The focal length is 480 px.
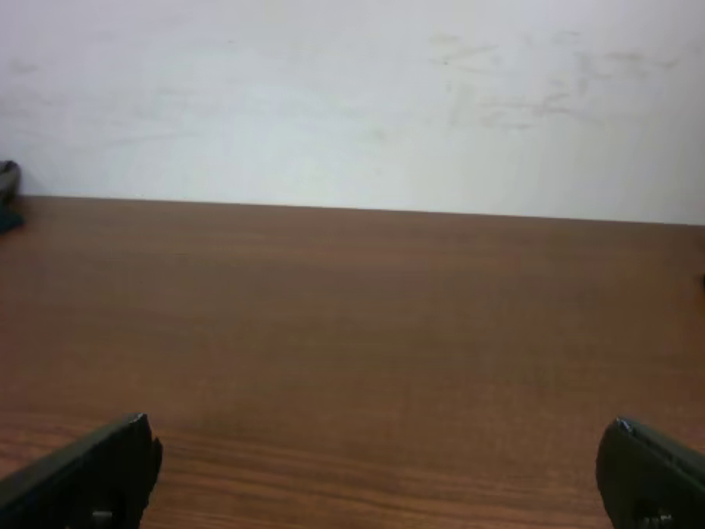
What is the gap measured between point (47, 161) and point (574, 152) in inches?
27.42

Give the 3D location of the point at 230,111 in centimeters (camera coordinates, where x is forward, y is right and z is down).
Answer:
(59.9, -15.0, -19.0)

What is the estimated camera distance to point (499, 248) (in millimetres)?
527

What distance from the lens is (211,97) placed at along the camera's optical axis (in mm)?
595

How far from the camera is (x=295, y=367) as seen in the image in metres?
0.369

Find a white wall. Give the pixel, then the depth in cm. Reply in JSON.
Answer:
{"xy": [351, 89], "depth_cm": 56.0}

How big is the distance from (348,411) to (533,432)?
0.404 ft

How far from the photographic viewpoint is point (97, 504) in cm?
7.9

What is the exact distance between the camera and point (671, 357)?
0.361m

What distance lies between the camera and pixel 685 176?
538mm

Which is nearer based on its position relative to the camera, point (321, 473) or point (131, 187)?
point (321, 473)

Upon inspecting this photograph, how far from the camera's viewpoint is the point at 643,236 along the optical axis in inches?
21.33

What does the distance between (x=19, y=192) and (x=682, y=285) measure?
855mm

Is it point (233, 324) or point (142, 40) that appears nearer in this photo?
point (233, 324)

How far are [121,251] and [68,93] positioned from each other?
24.1 centimetres

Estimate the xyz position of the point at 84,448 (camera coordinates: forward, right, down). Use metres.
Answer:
(0.077, -0.042, 0.029)

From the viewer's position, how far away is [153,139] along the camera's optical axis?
635 millimetres

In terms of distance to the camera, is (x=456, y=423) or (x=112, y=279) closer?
(x=456, y=423)
